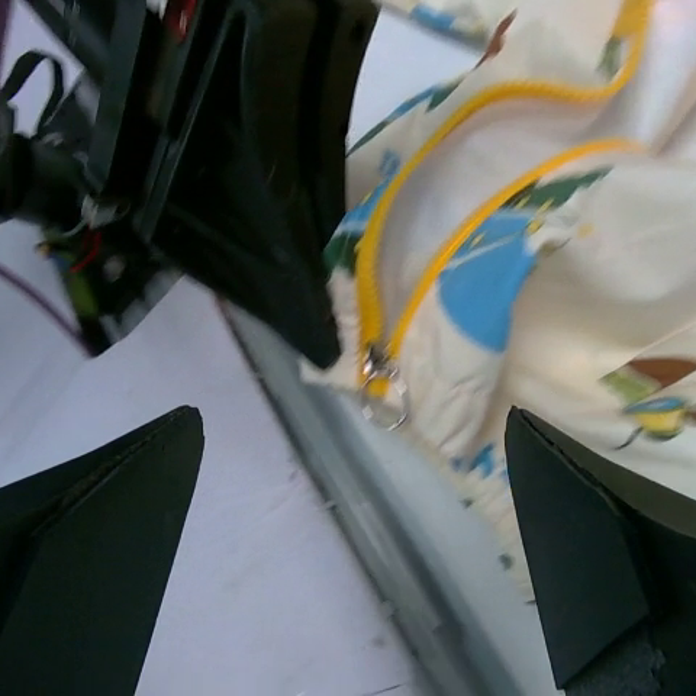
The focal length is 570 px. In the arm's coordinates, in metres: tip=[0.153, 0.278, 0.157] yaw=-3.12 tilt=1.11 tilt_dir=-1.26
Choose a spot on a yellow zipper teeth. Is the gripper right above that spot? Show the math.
Yellow zipper teeth: at (508, 90)
Where the gripper would land: (436, 424)
Offset right in the picture: about 0.031 m
Offset up in the picture: about 0.108 m
Picture right, in the arm's axes = (cos(yaw), sin(yaw)) = (cos(-3.12), sin(-3.12)) = (-1.000, -0.022)
Picture up, in the arm's axes = (-sin(yaw), cos(yaw)) = (0.022, -1.000)
Move = offset right * picture right + offset up * picture up = 0.031 * (-1.000, -0.022) + 0.108 * (0.022, -1.000) = (-0.029, -0.109) m
Target = tip + move = (0.153, 0.278) + (-0.029, -0.109) = (0.124, 0.169) m
Length of the move = sqrt((-0.029)^2 + (-0.109)^2) = 0.113 m
Lined up (within 0.02 m)? 0.113 >= 0.02, so no
